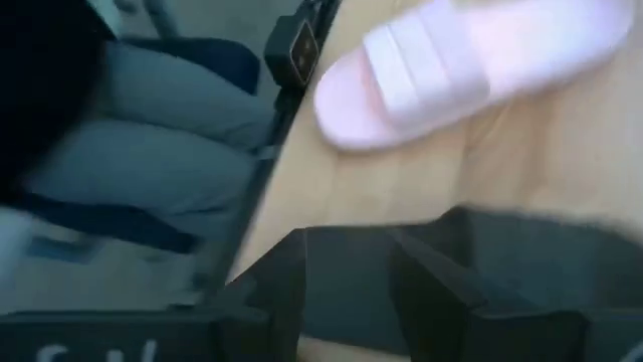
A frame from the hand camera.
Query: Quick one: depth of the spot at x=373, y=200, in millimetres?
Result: 263 millimetres
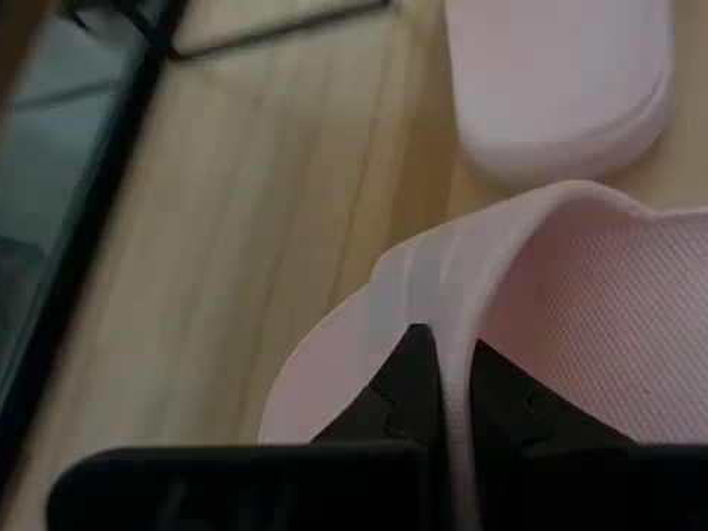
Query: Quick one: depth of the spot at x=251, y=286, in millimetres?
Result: 264 millimetres
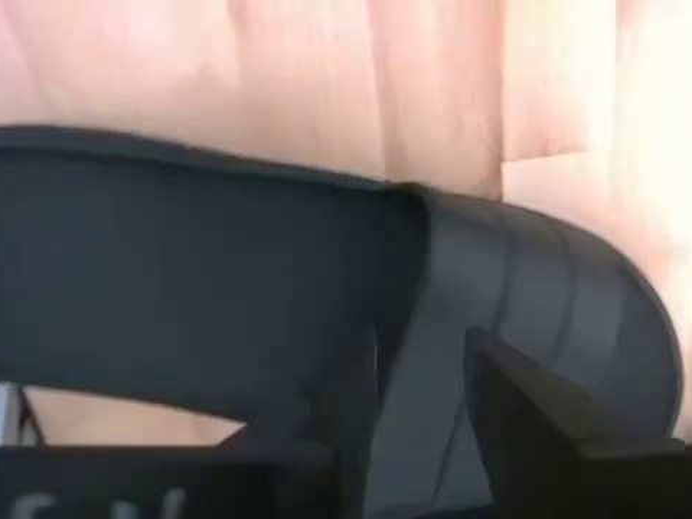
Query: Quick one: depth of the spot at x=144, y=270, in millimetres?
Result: 165 millimetres
